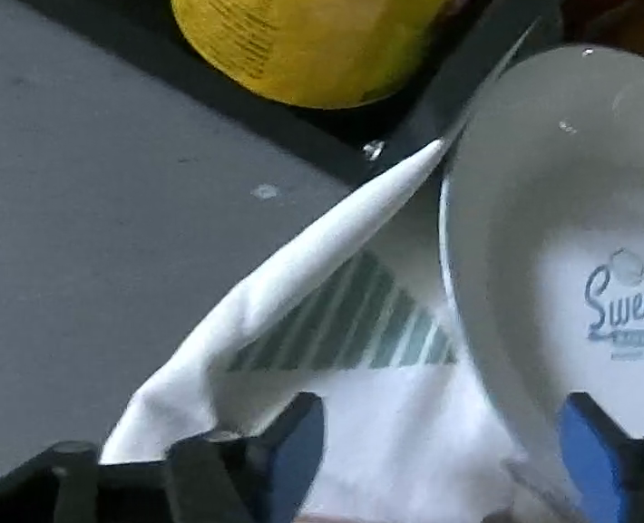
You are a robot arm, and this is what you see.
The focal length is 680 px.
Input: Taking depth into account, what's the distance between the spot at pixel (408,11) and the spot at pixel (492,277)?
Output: 0.107 meters
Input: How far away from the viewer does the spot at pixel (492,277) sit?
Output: 0.243 meters
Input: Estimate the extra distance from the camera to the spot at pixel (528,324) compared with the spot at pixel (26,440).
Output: 0.055 meters
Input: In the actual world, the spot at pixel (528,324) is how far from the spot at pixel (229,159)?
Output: 0.123 meters
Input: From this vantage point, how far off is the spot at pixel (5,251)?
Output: 0.203 meters
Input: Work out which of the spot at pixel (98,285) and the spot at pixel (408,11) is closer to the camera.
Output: the spot at pixel (408,11)
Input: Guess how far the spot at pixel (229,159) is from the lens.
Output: 0.238 meters
